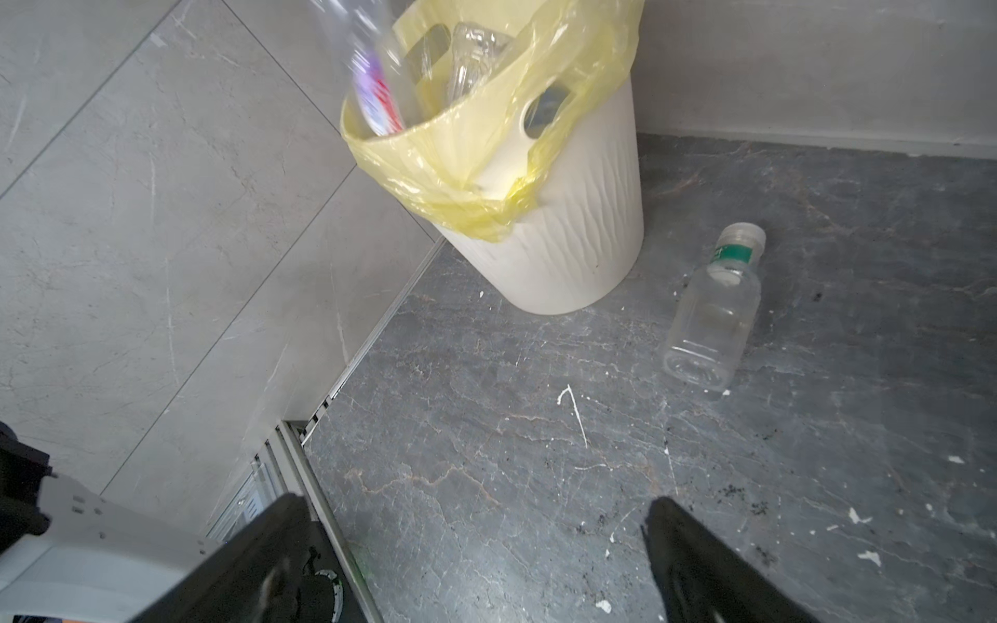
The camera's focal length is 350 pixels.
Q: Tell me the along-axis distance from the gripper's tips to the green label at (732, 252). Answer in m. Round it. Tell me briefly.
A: 0.27 meters or so.
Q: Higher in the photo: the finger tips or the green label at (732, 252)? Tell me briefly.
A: The green label at (732, 252) is higher in the photo.
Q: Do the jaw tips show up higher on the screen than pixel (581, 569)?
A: Yes.
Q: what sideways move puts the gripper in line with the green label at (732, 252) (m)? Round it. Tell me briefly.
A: About 0.26 meters right, I think.
